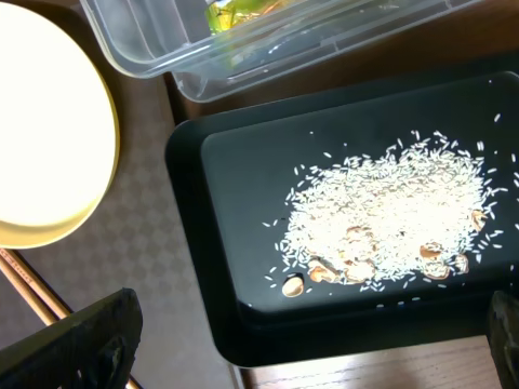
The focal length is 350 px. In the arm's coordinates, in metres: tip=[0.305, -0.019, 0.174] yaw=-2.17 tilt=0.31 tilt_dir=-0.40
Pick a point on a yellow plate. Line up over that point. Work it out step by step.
Yellow plate: at (42, 120)
Spot straight below the gripper: (325, 209)
Gap right in the image ≈ -0.227 m
Gap up in the image ≈ 0.069 m
Image right, in the arm's axes = (cos(yaw), sin(yaw)) = (cos(-2.17), sin(-2.17)) = (-0.564, -0.826)
Image up, in the arm's axes = (-sin(yaw), cos(yaw)) = (0.826, -0.564)
Move = gap right · image right + gap up · image up = -0.227 · (-0.564, -0.826) + 0.069 · (0.826, -0.564) = (0.185, 0.149) m
New position = tip + move = (0.305, -0.019) + (0.185, 0.149) = (0.490, 0.130) m
Distance to move = √(0.185² + 0.149²) = 0.238 m
Lined up already (within 0.02 m)? 0.238 ≥ 0.02, so no
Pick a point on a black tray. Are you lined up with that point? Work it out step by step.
Black tray: at (231, 171)
Spot straight below the gripper: (325, 209)
Gap right in the image ≈ -0.074 m
Gap up in the image ≈ 0.030 m
Image right, in the arm's axes = (cos(yaw), sin(yaw)) = (cos(-2.17), sin(-2.17)) = (-0.564, -0.826)
Image up, in the arm's axes = (-sin(yaw), cos(yaw)) = (0.826, -0.564)
Move = gap right · image right + gap up · image up = -0.074 · (-0.564, -0.826) + 0.030 · (0.826, -0.564) = (0.067, 0.044) m
New position = tip + move = (0.305, -0.019) + (0.067, 0.044) = (0.372, 0.025) m
Distance to move = √(0.067² + 0.044²) = 0.080 m
Lined up (within 0.02 m)? 0.080 ≥ 0.02, so no
